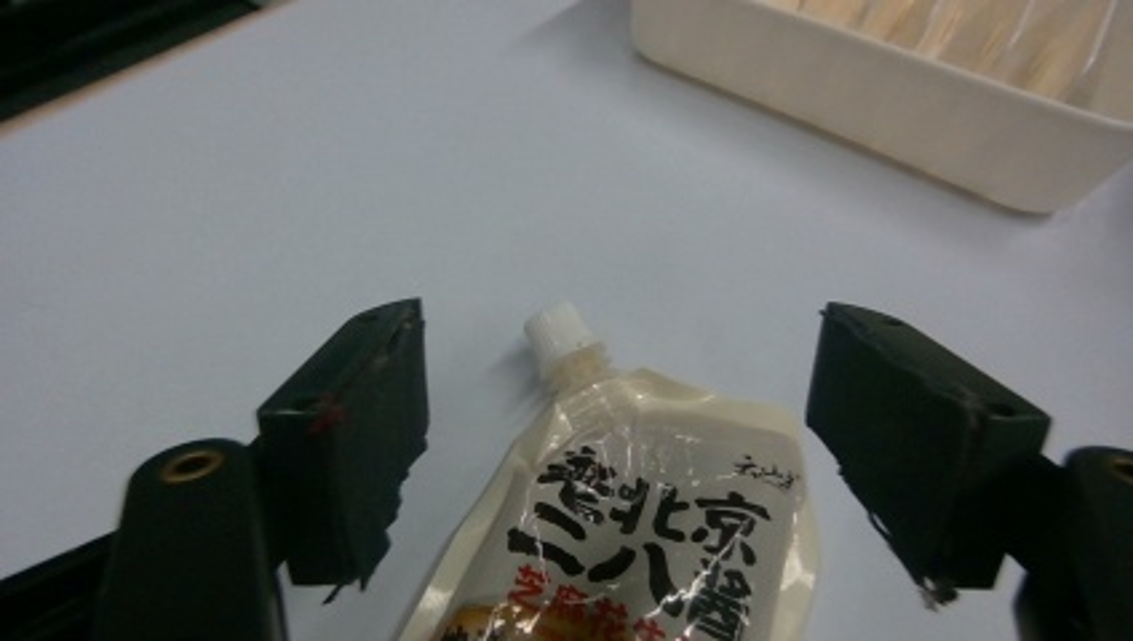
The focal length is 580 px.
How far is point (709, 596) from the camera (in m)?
0.135
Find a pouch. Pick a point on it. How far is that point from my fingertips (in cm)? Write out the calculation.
Where the fingertips would meet: at (616, 359), depth ≈ 11.4 cm
Pouch: at (653, 522), depth ≈ 14.7 cm
Ahead = object depth - fingertip depth = 14.7 - 11.4 = 3.3 cm
Right of the fingertips ≈ 1.2 cm
Down from the fingertips ≈ 4.4 cm
Straight-line distance = √(ahead² + right² + down²) = √(3.3² + 1.2² + 4.4²) = 5.6 cm
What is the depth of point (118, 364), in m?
0.186
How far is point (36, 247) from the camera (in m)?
0.213
